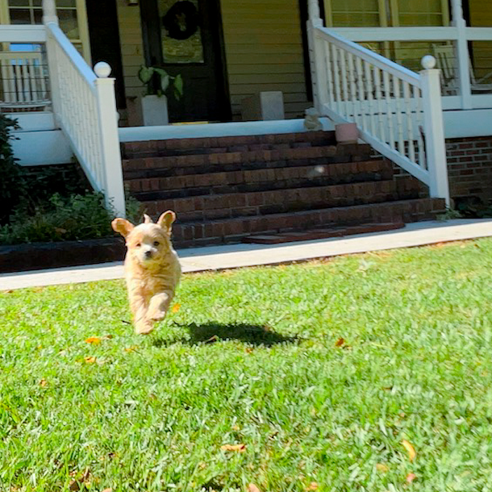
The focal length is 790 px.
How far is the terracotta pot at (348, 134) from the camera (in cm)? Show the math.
Edges: (334, 133), (359, 133)
Real span: about 28.8 cm
Span in pixels = 359 - 334 = 25 px
Distance = focal length * real span / span in pixels = 790 * 28.8 / 25 = 910.1 cm
